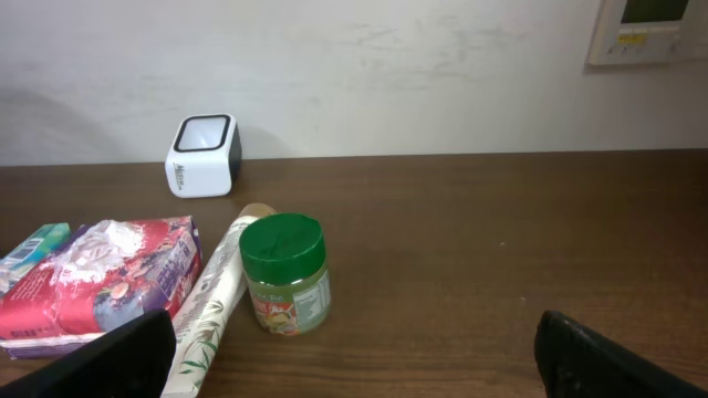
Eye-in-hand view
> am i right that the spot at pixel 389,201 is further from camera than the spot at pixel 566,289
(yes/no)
Yes
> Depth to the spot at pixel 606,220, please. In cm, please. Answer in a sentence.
Relative to the camera, the spot at pixel 606,220 sits at a depth of 42.7 centimetres.
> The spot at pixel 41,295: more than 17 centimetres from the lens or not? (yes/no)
Yes
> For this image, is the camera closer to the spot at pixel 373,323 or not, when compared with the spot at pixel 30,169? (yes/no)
Yes
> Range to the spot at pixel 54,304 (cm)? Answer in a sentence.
The distance from the camera to the spot at pixel 54,304 is 26.9 centimetres.
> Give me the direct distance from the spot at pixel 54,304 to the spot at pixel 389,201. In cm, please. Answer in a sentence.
Taking depth into account, the spot at pixel 54,304 and the spot at pixel 389,201 are 36.2 centimetres apart.
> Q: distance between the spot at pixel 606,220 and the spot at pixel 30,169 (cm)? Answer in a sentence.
The vector from the spot at pixel 606,220 to the spot at pixel 30,169 has a length of 92.6 centimetres.
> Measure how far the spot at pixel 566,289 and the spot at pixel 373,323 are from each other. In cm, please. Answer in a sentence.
The spot at pixel 566,289 and the spot at pixel 373,323 sit about 18.6 centimetres from each other.
